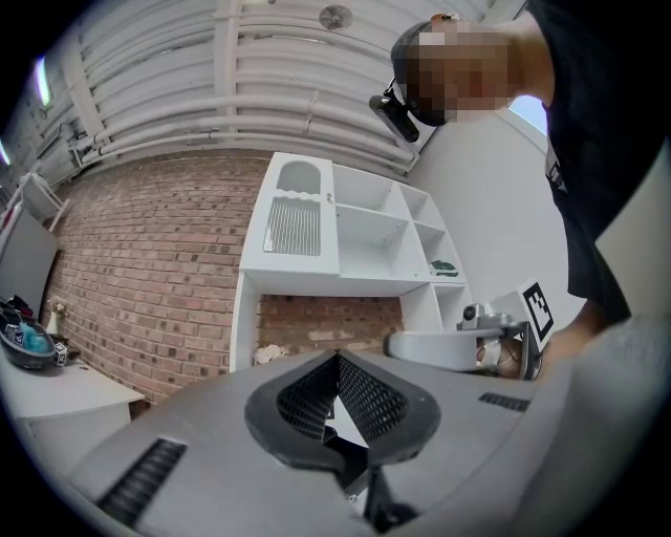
* **measured distance the surface at (402, 228) to the surface at (436, 154):** 122.2cm.
* **3D distance between the surface at (328, 146) and the surface at (361, 254):** 108.0cm.
* **measured distance the surface at (411, 305) to the surface at (223, 335):** 89.1cm.
* **the surface at (402, 228) depth (from camera):** 80.4cm.
* **the surface at (328, 146) camera distance:** 120.6cm.
